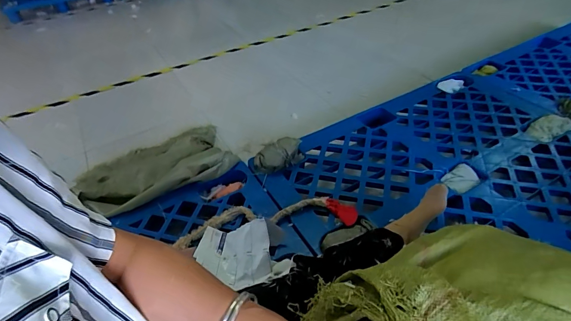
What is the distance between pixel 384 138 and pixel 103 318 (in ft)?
3.969

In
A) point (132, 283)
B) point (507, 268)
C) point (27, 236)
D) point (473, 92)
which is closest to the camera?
point (27, 236)

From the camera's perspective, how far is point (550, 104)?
1.474m

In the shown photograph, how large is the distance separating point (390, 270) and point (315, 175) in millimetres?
786

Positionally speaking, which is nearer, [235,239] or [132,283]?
[132,283]

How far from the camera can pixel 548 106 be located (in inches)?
57.47

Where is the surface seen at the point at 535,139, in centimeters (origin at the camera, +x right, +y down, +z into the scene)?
(96.8, -8.0, 132.5)

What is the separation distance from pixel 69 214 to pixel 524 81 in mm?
1900

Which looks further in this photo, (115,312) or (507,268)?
(507,268)

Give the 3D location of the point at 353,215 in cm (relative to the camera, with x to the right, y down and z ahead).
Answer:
(21.5, 17.5, 107.1)

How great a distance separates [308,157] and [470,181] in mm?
572

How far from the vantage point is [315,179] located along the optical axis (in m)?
1.242

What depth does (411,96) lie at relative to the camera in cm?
154.7

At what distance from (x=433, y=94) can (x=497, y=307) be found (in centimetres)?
132.8

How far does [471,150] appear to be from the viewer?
1299 millimetres

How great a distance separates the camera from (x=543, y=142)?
52.15 inches

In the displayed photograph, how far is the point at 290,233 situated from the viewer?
1036mm

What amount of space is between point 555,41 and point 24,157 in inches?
95.61

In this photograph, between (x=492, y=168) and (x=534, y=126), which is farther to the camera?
(x=534, y=126)

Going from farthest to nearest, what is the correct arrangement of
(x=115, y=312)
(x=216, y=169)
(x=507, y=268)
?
1. (x=216, y=169)
2. (x=507, y=268)
3. (x=115, y=312)

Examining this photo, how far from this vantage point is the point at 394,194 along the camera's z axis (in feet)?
3.809

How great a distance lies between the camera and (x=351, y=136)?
54.51 inches

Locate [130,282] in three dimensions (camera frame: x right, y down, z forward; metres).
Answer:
(-0.158, 0.124, 0.341)
